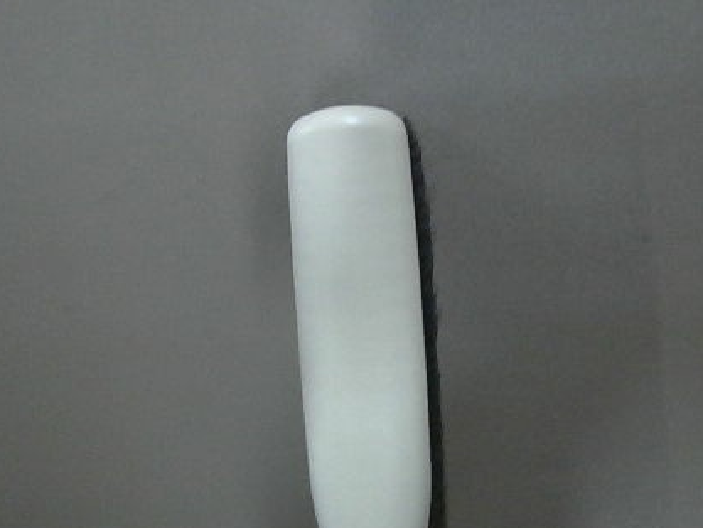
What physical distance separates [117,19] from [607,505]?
0.877 feet

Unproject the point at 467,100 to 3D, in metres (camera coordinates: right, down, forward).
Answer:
(0.044, -0.061, 0.289)

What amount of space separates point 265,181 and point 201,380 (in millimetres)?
83

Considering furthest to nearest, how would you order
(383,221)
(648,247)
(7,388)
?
1. (7,388)
2. (648,247)
3. (383,221)

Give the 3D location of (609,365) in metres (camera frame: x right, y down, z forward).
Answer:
(0.094, 0.037, 0.281)

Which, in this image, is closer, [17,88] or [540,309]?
[540,309]

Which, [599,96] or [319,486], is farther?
[599,96]

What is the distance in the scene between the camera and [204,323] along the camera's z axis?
1.027 ft

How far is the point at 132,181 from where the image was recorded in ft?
1.044

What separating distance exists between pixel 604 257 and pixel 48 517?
0.246 m

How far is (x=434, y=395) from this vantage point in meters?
0.294

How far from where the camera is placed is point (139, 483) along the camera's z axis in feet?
1.051

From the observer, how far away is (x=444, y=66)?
291 mm

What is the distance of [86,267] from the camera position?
32.3cm

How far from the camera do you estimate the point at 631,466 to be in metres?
0.280

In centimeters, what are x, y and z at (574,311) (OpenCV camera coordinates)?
(8.2, 1.7, 28.3)

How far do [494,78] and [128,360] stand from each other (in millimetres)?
182

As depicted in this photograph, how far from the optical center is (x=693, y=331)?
0.900ft

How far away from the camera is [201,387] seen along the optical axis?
31.4 cm

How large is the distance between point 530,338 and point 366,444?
0.080m

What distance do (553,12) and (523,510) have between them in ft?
0.606

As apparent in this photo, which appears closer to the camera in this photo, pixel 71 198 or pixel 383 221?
pixel 383 221

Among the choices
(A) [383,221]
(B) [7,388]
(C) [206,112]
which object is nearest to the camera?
(A) [383,221]
